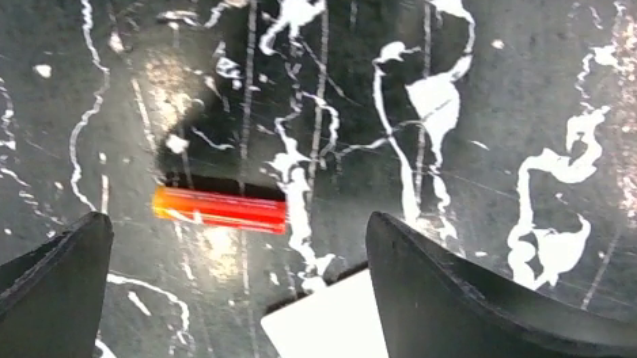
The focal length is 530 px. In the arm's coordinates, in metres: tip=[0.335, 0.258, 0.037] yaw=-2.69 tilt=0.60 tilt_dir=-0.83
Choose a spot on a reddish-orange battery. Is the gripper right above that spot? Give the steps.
Reddish-orange battery: pixel (209, 209)
Going straight down, the gripper lands at: (253, 206)
Error right in the image ≈ -0.014 m
Error up in the image ≈ -0.001 m
Image right, in the arm's axes = (cos(yaw), sin(yaw)) = (cos(-2.69), sin(-2.69)) = (-0.900, -0.436)
Image up, in the arm's axes = (-sin(yaw), cos(yaw)) = (0.436, -0.900)
Move = error right × image right + error up × image up = -0.014 × (-0.900, -0.436) + (-0.001) × (0.436, -0.900) = (0.012, 0.007) m
Target = tip + move = (0.335, 0.258) + (0.012, 0.007) = (0.347, 0.265) m
Length of the move = √(0.012² + 0.007²) = 0.014 m
Lined up (within 0.02 m)? 0.014 < 0.02, so yes
